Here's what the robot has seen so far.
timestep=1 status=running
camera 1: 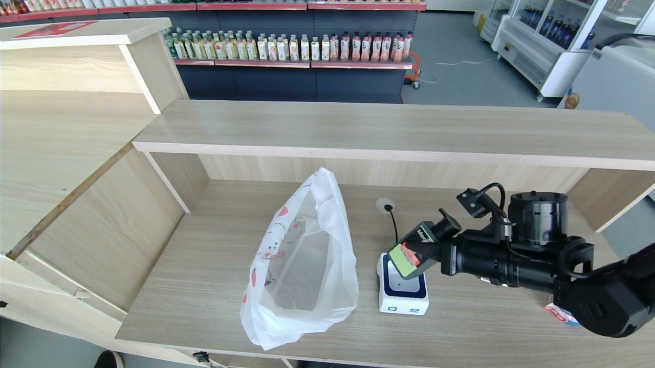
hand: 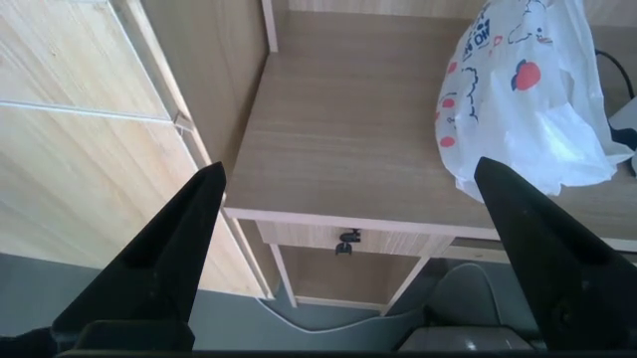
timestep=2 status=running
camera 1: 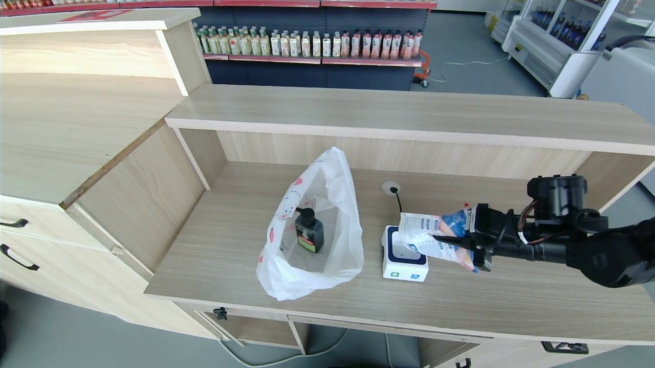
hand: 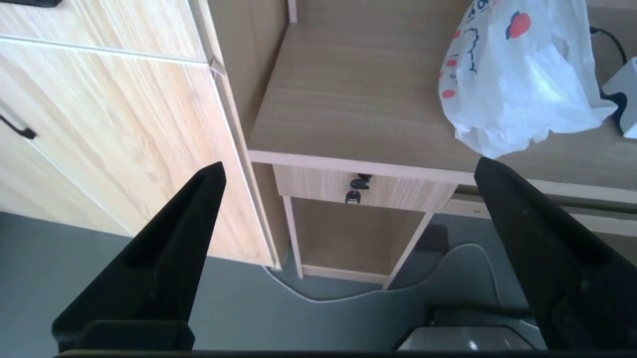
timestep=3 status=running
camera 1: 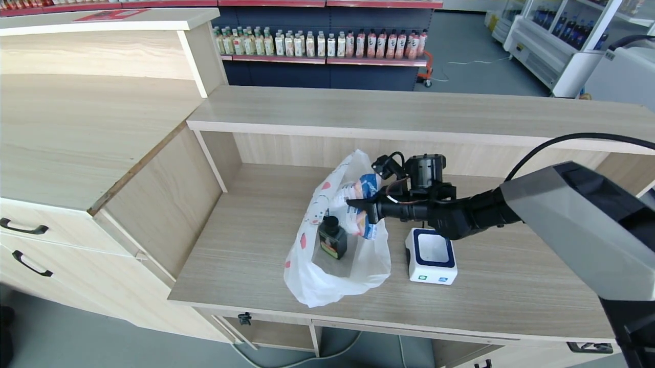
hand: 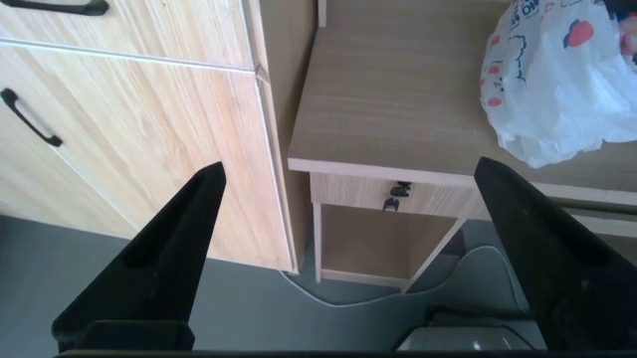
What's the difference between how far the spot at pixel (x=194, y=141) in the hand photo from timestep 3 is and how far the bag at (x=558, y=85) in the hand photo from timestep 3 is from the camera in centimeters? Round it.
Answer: It's 17 cm farther away.
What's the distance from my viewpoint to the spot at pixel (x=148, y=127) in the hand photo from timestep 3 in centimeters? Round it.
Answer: 53 cm, roughly.
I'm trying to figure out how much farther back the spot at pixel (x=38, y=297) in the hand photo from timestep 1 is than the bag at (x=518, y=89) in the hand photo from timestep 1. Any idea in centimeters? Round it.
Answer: By about 79 cm.
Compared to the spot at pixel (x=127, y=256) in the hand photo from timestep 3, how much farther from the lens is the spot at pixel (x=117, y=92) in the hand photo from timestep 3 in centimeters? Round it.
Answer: That's about 39 cm.
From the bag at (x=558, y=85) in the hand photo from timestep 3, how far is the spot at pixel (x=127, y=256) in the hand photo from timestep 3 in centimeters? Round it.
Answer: Estimated: 45 cm.
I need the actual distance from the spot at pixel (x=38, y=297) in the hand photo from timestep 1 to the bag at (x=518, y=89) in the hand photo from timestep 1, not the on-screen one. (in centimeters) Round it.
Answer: Estimated: 147 cm.
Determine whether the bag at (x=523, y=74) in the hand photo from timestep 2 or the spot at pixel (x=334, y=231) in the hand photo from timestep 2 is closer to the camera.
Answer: the bag at (x=523, y=74) in the hand photo from timestep 2
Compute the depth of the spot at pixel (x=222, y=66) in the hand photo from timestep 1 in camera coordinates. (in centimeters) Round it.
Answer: Roughly 44 cm from the viewpoint.
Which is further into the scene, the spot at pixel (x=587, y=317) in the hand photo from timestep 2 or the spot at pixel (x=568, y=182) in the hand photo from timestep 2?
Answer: Probably the spot at pixel (x=568, y=182) in the hand photo from timestep 2.
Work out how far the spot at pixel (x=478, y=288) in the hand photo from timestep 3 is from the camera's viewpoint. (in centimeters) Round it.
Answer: Maybe 108 cm.
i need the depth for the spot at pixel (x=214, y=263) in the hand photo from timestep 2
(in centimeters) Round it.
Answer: Maybe 115 cm.
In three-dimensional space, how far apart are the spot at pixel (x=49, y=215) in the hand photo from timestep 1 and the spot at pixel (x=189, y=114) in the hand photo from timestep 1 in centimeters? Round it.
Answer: It comes to 52 cm.
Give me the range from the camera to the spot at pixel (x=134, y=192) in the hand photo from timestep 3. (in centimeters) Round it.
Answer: I'd say 75 cm.
